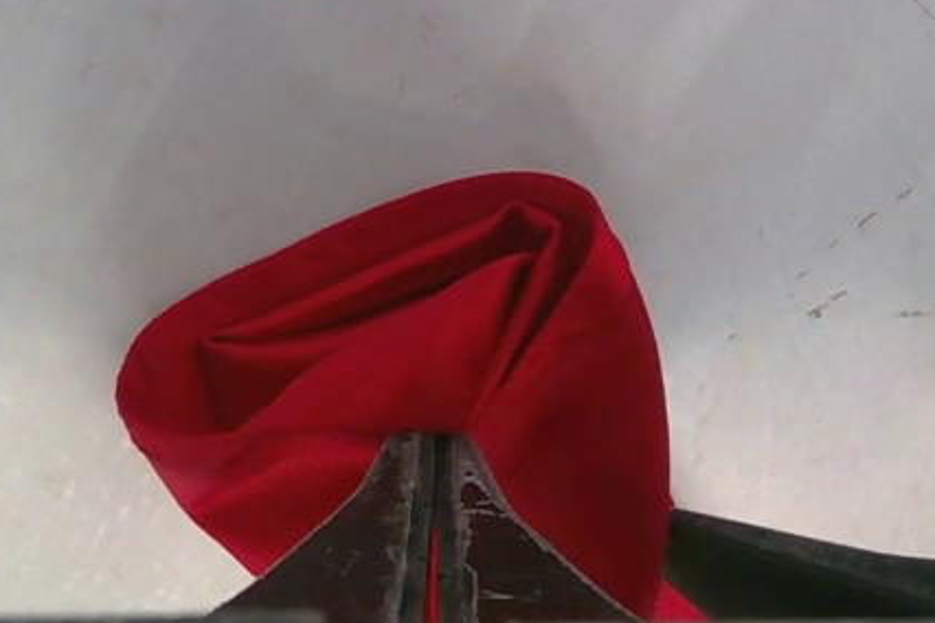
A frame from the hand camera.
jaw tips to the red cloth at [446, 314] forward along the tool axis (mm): 15
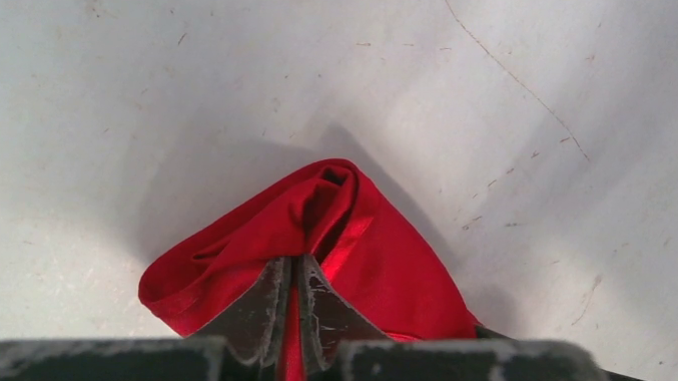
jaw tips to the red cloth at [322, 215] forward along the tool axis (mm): 10
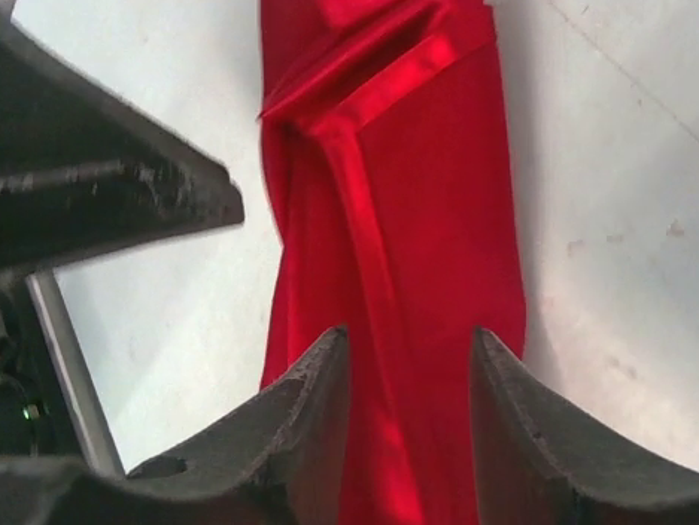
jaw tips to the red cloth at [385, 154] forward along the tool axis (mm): 64
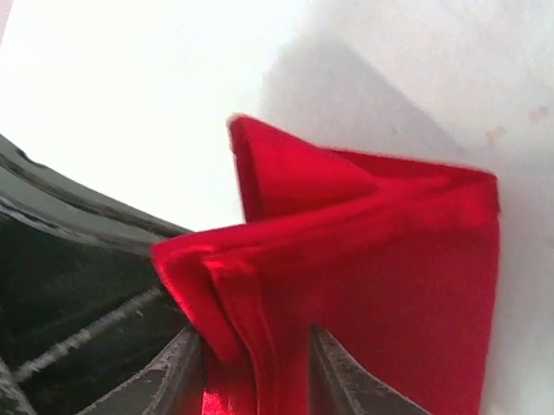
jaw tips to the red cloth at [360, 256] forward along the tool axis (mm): 13
